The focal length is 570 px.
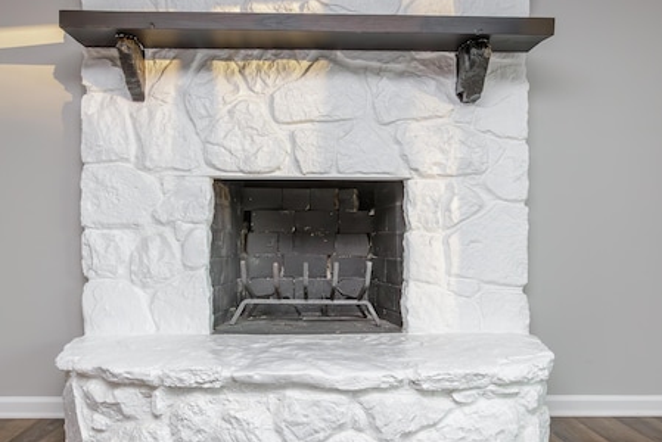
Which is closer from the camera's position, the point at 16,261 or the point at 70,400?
the point at 70,400

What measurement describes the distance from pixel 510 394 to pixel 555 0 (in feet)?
4.93

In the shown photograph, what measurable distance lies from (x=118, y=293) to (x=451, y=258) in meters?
1.21

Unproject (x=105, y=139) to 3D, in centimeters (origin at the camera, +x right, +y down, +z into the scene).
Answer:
(-81, -29, 202)

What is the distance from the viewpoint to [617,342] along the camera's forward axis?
7.36 feet

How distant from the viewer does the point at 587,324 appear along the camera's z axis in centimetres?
224

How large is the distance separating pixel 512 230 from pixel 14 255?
1.88m

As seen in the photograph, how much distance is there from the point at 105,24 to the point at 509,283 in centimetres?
163

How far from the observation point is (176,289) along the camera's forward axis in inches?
79.1

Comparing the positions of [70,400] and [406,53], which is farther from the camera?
[406,53]

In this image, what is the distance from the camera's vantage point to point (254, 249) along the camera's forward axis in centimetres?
248

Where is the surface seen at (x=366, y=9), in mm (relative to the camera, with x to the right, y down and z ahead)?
(125, -756, 2073)

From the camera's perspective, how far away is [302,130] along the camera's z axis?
6.74 feet

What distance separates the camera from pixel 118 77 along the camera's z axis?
2034 mm

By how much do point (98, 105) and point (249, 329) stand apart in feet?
3.23

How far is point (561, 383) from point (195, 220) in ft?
5.06

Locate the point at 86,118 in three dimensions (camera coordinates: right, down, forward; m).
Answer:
(-0.89, -0.37, 2.03)

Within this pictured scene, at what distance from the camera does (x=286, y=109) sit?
205 centimetres

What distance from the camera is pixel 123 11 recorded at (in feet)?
6.46

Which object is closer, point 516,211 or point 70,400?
point 70,400

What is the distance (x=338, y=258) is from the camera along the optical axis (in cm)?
248
